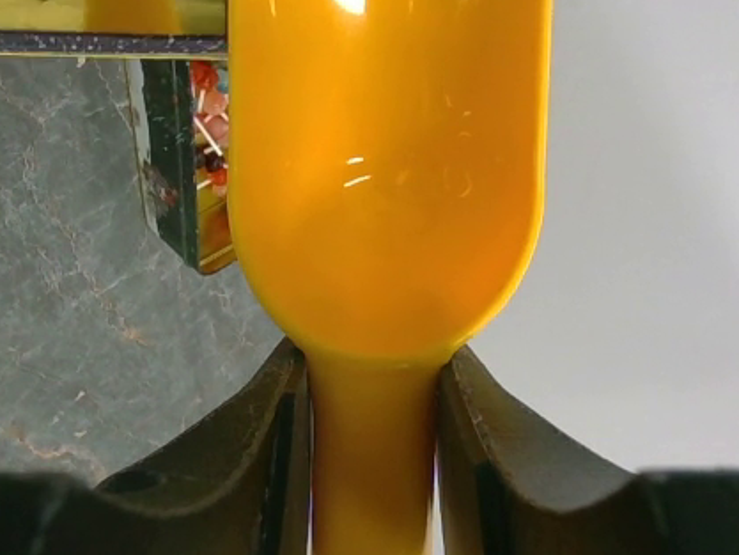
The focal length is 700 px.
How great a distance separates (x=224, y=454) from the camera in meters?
0.08

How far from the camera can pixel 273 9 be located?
4.21 inches

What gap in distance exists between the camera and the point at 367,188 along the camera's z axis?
114 mm

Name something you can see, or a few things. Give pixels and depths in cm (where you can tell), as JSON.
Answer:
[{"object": "tin", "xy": [16, 39]}, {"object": "scoop", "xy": [388, 80], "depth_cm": 10.9}]

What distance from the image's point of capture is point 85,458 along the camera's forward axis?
57.0cm

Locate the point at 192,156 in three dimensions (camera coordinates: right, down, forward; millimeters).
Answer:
(-94, -64, 366)

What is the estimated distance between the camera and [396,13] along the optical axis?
0.11m

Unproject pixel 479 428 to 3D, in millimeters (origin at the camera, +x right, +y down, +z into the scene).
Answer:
(14, 19, 91)

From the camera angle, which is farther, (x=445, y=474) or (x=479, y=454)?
(x=445, y=474)

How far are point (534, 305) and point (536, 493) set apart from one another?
2.260ft

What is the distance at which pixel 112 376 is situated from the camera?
1.741ft

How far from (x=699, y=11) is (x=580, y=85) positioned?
0.11 m

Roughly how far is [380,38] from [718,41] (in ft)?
1.58

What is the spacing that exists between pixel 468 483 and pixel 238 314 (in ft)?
1.78

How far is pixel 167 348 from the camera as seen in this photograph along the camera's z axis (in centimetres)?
56.3

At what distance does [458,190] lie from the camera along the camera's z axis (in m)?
0.12

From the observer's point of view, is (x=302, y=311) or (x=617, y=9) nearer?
(x=302, y=311)

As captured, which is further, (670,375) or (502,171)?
(670,375)
